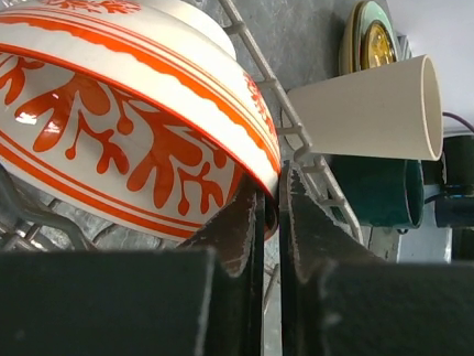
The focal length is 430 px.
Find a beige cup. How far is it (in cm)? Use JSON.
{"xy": [381, 112], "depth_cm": 33.9}
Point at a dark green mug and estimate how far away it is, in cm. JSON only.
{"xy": [384, 187], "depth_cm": 43.8}
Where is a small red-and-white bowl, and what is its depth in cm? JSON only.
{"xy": [122, 107], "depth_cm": 16.7}
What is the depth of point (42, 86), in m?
0.153
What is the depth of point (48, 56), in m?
0.091
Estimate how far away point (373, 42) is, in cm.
54.7
